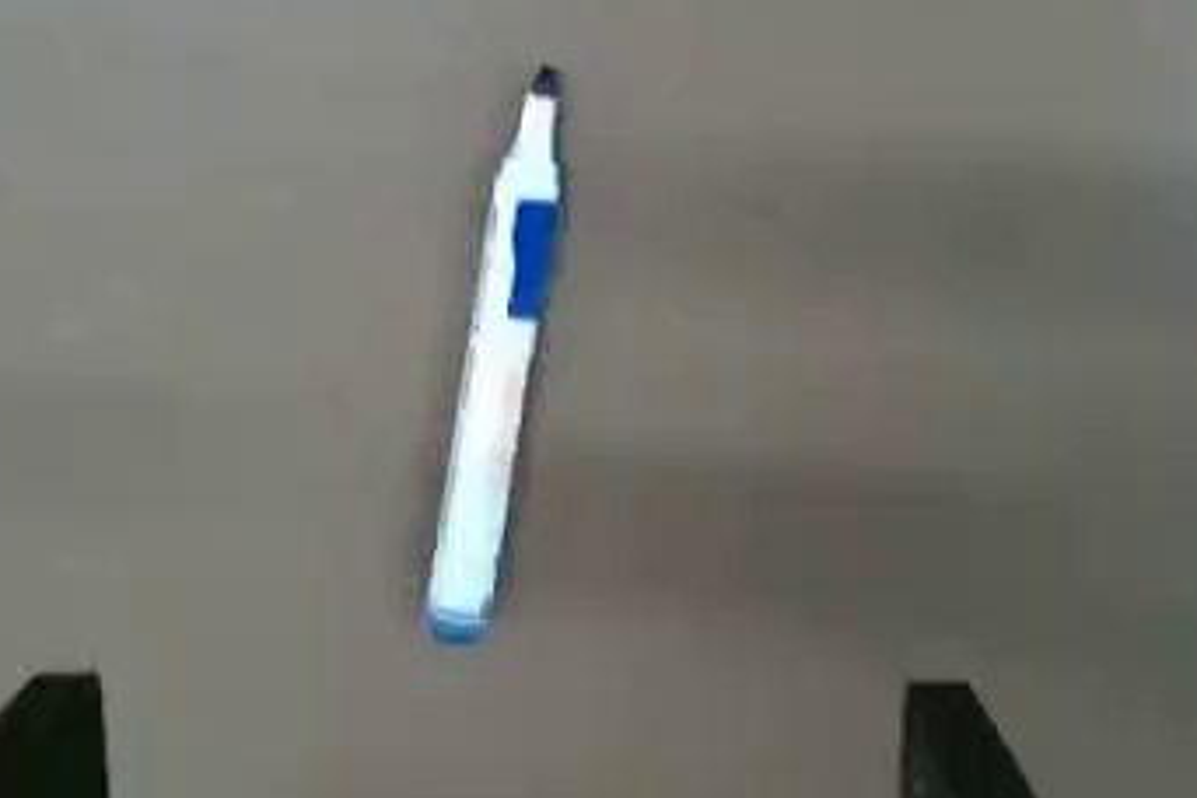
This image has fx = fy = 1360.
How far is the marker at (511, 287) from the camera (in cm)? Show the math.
Physical size ≈ 13.8 cm
Endpoints: (456, 643), (546, 69)
Apparent size = √((546 − 456)² + (643 − 69)²) = 581 px
Distance = focal length × physical size ÷ apparent size = 1360 × 13.8 ÷ 581 = 32.3 cm
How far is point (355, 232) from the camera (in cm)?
32.1
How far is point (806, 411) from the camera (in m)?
0.33
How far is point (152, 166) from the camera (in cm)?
31.8
